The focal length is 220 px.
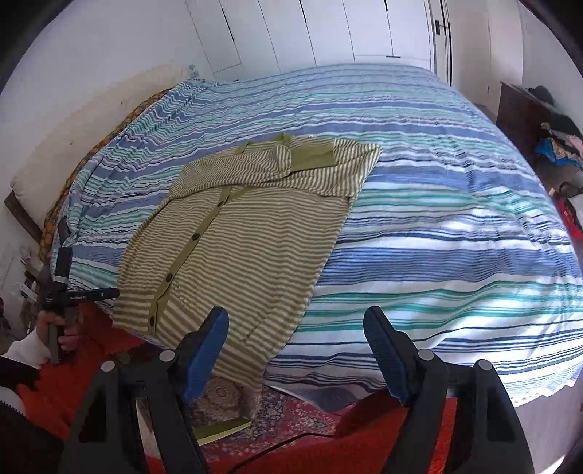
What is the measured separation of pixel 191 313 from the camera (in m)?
0.28

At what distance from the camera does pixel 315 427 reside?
525 millimetres

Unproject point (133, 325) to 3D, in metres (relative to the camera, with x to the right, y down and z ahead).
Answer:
(-0.293, 0.136, 0.315)

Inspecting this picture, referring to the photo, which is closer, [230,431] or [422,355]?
[422,355]

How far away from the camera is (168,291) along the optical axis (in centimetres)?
31.8

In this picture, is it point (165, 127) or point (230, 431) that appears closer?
point (230, 431)

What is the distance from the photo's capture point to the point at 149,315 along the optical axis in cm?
30.7

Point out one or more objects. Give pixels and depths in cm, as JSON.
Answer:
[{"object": "patterned red rug", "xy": [291, 405], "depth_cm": 58.3}, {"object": "bed", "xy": [437, 204], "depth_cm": 31.5}]

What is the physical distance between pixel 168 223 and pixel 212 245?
170mm

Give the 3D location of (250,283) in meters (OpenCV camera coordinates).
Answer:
(-0.057, 0.044, 0.292)

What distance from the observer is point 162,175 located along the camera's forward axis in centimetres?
63.6

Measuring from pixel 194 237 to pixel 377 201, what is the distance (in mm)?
325

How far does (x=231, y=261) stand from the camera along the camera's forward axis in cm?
32.4

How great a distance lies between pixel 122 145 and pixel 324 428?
145.5cm

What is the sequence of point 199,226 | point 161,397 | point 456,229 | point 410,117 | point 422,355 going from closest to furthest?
point 161,397
point 422,355
point 456,229
point 199,226
point 410,117

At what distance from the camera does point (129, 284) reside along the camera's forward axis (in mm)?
357

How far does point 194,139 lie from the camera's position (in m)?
0.77

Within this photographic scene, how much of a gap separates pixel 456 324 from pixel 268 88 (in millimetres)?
1361
